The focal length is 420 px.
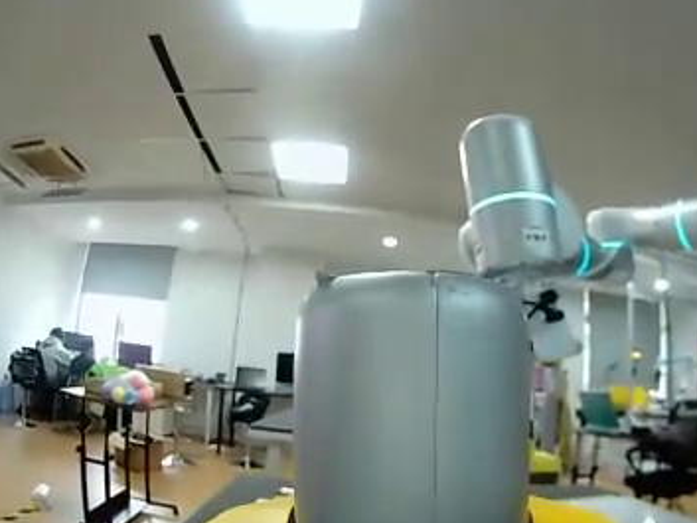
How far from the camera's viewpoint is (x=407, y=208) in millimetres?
4102

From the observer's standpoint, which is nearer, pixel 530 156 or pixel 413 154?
pixel 530 156

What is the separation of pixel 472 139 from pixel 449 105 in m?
2.25

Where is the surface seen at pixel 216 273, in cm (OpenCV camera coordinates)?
(-162.7, 10.8, 496.8)

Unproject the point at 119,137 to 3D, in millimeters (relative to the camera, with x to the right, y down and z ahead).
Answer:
(-1890, -1060, 2957)

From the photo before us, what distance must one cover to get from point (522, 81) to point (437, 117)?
65.2 cm

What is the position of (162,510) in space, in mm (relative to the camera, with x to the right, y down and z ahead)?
(-1243, 1475, 2107)

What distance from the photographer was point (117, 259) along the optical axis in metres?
4.89

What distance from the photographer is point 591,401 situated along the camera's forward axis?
2156 millimetres

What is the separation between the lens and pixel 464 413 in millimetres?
67

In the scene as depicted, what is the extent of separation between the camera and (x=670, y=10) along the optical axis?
1.27 meters

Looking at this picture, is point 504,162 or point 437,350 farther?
point 504,162

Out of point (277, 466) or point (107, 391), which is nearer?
point (277, 466)

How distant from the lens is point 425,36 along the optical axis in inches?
76.08

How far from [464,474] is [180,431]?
513.0 cm

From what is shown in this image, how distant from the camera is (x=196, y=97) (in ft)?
8.36

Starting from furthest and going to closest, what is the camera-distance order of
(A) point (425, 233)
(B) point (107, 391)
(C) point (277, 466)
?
(A) point (425, 233) → (B) point (107, 391) → (C) point (277, 466)

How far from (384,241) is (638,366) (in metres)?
3.62

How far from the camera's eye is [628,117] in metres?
2.12

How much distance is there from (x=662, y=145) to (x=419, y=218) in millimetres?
2451

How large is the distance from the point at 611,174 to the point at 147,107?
138.36 inches

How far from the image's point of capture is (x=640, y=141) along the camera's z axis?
2.31 m

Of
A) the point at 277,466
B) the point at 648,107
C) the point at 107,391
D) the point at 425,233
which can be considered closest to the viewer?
the point at 277,466
